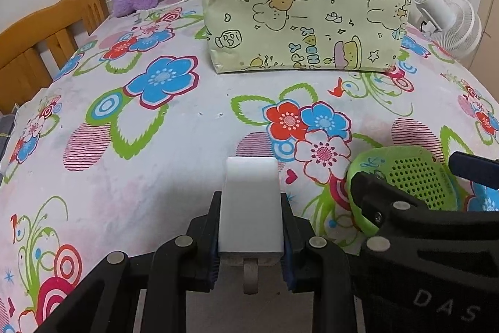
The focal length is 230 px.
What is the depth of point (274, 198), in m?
0.092
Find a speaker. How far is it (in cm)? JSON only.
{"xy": [418, 177], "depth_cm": 12.5}
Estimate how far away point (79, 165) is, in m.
0.153
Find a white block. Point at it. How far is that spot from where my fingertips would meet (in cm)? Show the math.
Where the fingertips would meet: pixel (247, 199), depth ≈ 13.1 cm
White block: pixel (251, 207), depth ≈ 9.0 cm
Forward = object depth - fingertip depth = 9.0 - 13.1 = -4.1 cm
Right of the fingertips ≈ 0.2 cm
Down from the fingertips ≈ -0.7 cm
Distance = √(forward² + right² + down²) = √((-4.1)² + 0.2² + (-0.7)²) = 4.2 cm
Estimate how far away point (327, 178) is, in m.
0.139
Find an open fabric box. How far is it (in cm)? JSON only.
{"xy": [303, 18], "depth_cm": 16.8}
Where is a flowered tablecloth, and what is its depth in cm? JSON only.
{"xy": [171, 148], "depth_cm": 16.2}
